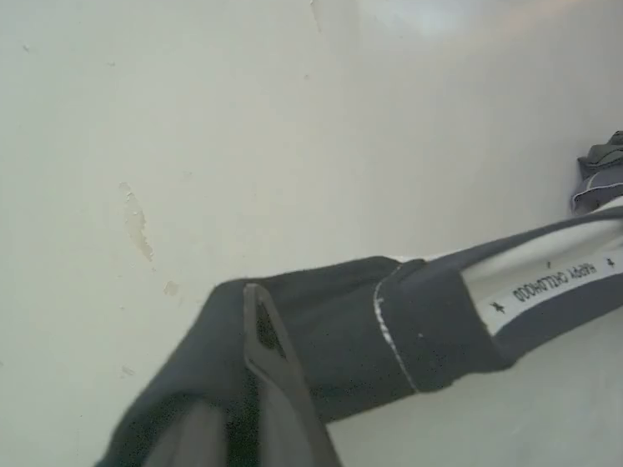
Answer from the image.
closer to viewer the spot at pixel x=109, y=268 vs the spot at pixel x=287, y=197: spot at pixel x=109, y=268
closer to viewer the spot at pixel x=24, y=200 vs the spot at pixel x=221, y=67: spot at pixel x=24, y=200
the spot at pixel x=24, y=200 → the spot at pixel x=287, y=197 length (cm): 17.5
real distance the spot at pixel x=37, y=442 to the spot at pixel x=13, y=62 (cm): 24.0
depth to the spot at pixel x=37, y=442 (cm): 21.8
